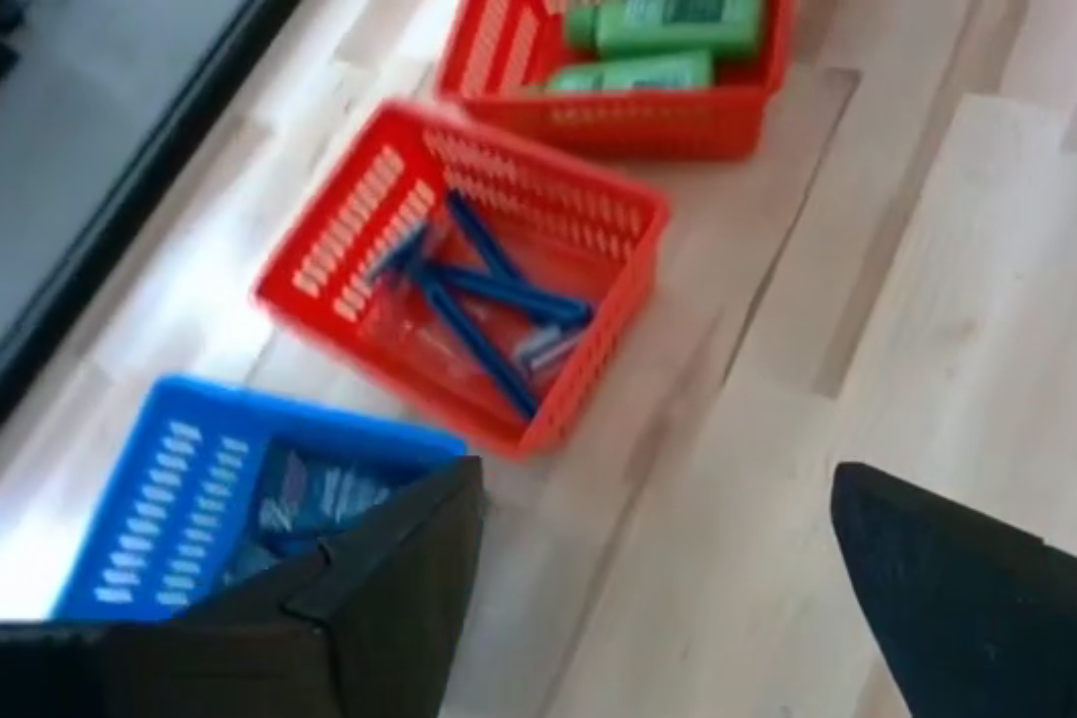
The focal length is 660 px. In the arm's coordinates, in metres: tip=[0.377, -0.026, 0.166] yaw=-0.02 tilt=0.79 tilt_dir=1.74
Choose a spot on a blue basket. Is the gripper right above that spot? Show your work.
Blue basket: pixel (167, 507)
Where the gripper would land: (704, 588)
Gap right in the image ≈ -0.227 m
Gap up in the image ≈ 0.035 m
Image right, in the arm's axes = (cos(yaw), sin(yaw)) = (cos(-0.02), sin(-0.02)) = (1.000, -0.020)
Image up, in the arm's axes = (-sin(yaw), cos(yaw)) = (0.020, 1.000)
Move = gap right * image right + gap up * image up = -0.227 * (1.000, -0.020) + 0.035 * (0.020, 1.000) = (-0.226, 0.040) m
Target = tip + move = (0.377, -0.026) + (-0.226, 0.040) = (0.151, 0.014) m
Length of the move = sqrt((-0.226)^2 + 0.040^2) = 0.230 m
Lined up (within 0.02 m)? 0.230 >= 0.02, so no
